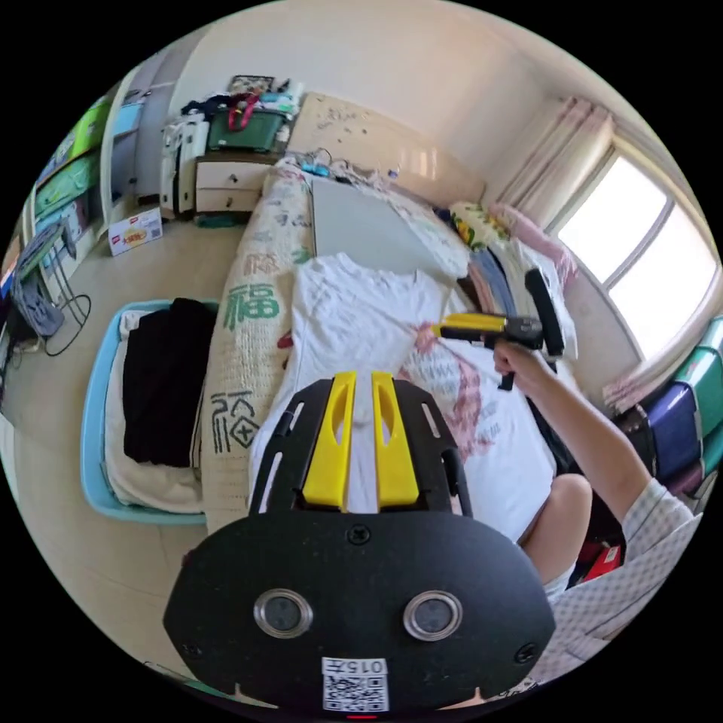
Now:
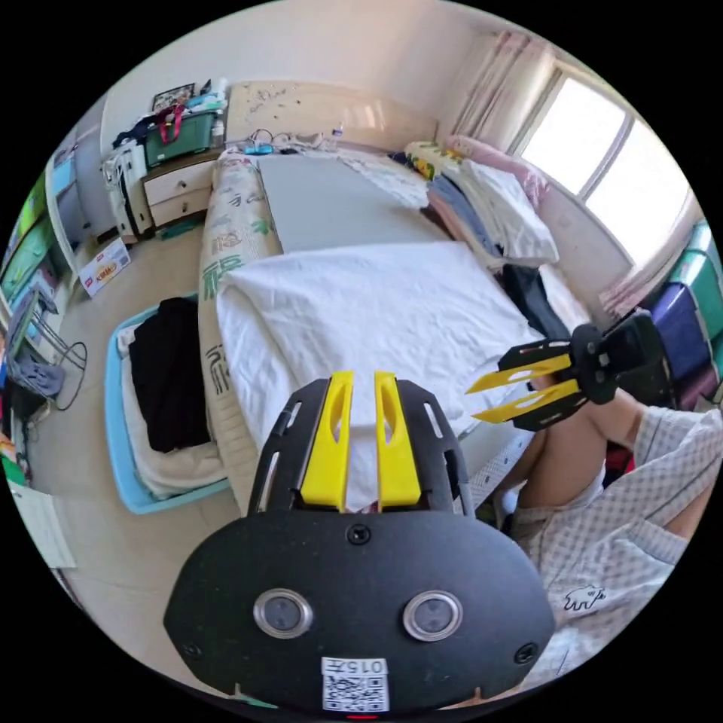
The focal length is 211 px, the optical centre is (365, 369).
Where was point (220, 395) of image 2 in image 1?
[218, 453]
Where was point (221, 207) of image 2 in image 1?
[266, 220]
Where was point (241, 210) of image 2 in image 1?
[285, 231]
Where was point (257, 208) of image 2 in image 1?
[301, 234]
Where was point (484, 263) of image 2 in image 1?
hidden
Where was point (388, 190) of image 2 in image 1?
[430, 250]
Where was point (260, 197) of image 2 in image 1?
[307, 223]
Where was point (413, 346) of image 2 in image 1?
hidden
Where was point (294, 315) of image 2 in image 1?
hidden
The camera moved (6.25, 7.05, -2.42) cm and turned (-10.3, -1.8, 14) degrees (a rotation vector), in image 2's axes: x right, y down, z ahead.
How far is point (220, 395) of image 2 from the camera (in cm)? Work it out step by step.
Match in image 1: (218, 453)
Lens distortion: too large to triangulate
Depth by eye ~ 27.5 cm
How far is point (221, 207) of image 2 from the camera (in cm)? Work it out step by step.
Match in image 1: (266, 220)
Lens distortion: too large to triangulate
Depth by eye ~ 50.4 cm
